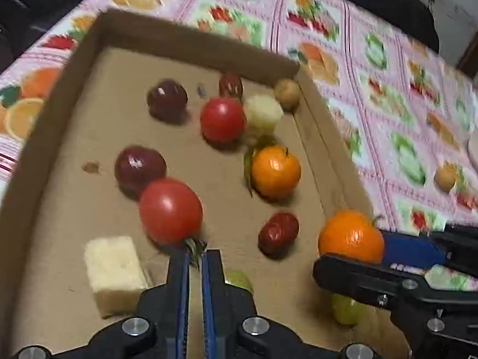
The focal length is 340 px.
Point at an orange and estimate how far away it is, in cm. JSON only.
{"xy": [275, 171], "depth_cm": 20.6}
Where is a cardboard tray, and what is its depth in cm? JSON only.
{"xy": [33, 289], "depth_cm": 14.1}
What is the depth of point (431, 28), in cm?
126.6
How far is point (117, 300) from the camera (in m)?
0.133
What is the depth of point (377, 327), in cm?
16.0
